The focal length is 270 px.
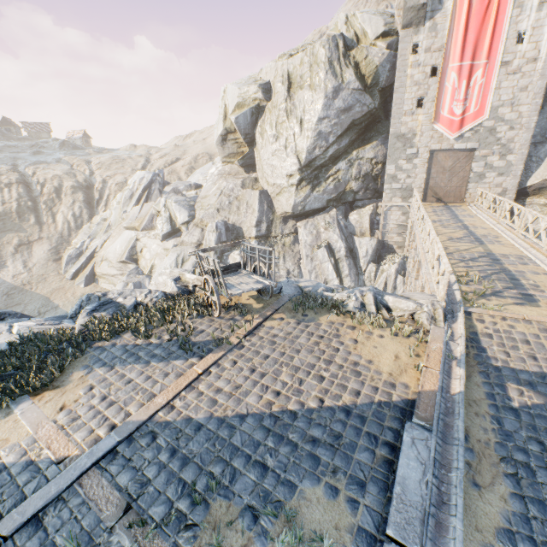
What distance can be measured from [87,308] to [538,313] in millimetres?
12042

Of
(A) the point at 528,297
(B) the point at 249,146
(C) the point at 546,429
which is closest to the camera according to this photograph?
(C) the point at 546,429

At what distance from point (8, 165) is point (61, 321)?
61.1 m

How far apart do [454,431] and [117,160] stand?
215 ft

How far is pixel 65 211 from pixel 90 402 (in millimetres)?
43889

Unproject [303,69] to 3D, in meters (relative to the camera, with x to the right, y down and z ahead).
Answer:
(2.65, -17.79, 23.88)

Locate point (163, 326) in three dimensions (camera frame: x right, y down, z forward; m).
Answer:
(-2.94, 1.43, 7.32)

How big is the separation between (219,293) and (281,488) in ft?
16.0

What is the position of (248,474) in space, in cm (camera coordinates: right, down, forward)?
(-35, 279, 379)

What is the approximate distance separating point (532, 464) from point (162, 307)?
8.36 m

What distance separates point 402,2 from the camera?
1819 cm

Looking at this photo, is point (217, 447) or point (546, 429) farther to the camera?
point (546, 429)

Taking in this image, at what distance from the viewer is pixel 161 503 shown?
351 cm

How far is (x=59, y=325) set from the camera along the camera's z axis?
24.2 feet

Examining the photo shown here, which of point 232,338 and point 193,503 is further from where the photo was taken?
point 232,338

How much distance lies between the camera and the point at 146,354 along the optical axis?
20.7 ft

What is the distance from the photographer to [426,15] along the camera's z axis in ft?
60.2

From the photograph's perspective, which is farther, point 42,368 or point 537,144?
point 537,144

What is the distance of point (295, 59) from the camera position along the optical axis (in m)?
24.8

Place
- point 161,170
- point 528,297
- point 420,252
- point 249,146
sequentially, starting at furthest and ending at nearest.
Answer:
1. point 161,170
2. point 249,146
3. point 420,252
4. point 528,297

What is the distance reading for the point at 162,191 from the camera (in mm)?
34531

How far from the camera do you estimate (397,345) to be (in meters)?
6.17

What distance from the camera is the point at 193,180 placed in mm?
39875
